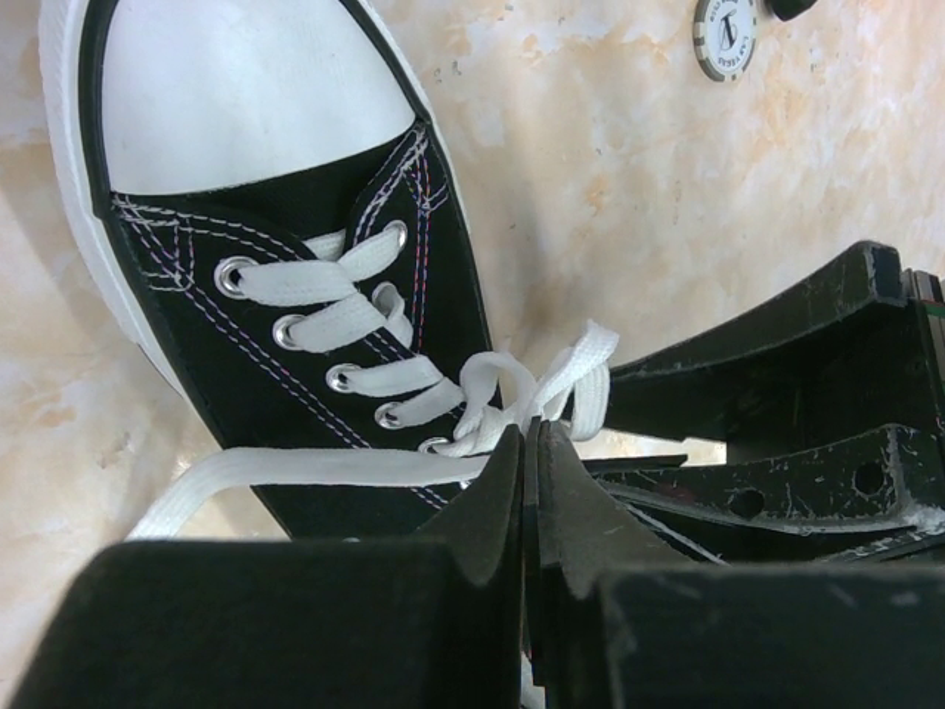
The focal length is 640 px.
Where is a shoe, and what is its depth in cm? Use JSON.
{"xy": [257, 180], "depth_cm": 13.2}
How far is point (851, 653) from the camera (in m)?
0.03
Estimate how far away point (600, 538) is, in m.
0.08
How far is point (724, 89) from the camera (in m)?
0.28
